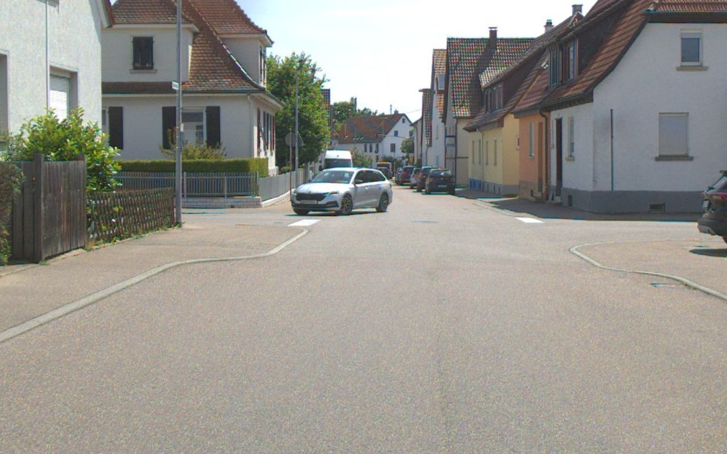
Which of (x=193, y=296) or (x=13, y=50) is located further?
(x=13, y=50)

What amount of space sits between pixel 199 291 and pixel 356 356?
15.5 ft

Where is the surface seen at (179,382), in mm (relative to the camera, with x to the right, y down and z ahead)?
(-1308, 1053, 7433)

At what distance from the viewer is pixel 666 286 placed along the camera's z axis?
14.2 m

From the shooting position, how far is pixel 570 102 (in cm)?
3598

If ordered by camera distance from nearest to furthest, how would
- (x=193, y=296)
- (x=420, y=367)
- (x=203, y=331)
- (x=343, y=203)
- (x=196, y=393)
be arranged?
(x=196, y=393) < (x=420, y=367) < (x=203, y=331) < (x=193, y=296) < (x=343, y=203)

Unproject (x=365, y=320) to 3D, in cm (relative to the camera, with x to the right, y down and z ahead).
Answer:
(2, 89, 1041)

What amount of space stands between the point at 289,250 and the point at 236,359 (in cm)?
1047

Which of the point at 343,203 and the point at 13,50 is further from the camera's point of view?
the point at 343,203

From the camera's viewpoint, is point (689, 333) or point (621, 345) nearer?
point (621, 345)

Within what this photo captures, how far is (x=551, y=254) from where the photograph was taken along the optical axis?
756 inches

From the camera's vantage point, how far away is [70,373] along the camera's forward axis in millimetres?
7810

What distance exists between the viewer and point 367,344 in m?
9.00

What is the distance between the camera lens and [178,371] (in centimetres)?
782

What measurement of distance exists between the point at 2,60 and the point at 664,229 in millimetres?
16175

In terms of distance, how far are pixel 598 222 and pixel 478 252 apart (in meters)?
10.5

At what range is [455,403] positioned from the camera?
6.83 metres

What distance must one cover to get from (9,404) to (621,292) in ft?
28.0

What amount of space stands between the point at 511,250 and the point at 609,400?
12904 millimetres

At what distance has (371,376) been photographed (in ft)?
25.0

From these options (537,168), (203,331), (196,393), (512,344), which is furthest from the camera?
(537,168)

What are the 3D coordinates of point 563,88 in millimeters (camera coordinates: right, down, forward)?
(7436, -4883, 37747)

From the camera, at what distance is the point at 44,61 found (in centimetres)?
1990
